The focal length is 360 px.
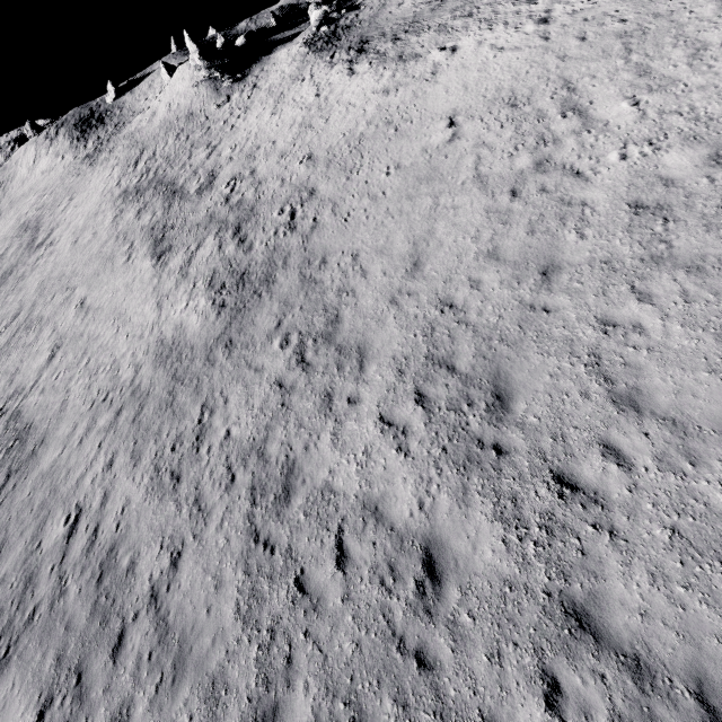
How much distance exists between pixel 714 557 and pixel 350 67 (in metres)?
32.7

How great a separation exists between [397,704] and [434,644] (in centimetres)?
106

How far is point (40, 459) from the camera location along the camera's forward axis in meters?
14.6

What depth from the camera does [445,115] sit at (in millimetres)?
16938

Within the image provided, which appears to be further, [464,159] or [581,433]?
[464,159]

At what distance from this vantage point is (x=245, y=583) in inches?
324

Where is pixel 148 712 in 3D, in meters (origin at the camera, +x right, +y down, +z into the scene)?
(-4.31, 7.12, 7.31)

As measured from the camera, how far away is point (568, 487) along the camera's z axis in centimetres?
695

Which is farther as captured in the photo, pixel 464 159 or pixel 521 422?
pixel 464 159

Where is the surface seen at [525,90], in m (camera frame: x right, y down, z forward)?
(6.95, -11.44, 15.28)

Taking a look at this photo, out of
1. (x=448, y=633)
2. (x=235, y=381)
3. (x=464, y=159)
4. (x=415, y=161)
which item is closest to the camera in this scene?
(x=448, y=633)

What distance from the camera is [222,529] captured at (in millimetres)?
9305

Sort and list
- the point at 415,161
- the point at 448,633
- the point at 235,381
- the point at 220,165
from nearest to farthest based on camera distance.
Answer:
the point at 448,633 < the point at 235,381 < the point at 415,161 < the point at 220,165

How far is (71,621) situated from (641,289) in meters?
16.6

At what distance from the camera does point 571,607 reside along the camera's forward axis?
592cm

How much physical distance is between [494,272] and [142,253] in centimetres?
2170

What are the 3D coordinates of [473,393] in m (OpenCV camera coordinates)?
(2.77, 0.79, 8.92)

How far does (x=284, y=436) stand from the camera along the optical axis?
1039 centimetres

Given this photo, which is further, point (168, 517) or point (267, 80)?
point (267, 80)

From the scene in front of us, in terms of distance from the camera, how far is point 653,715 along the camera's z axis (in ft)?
16.1

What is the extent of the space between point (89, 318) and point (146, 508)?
49.5 ft

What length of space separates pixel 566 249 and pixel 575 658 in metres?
9.47

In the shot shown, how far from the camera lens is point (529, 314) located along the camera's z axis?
9664mm
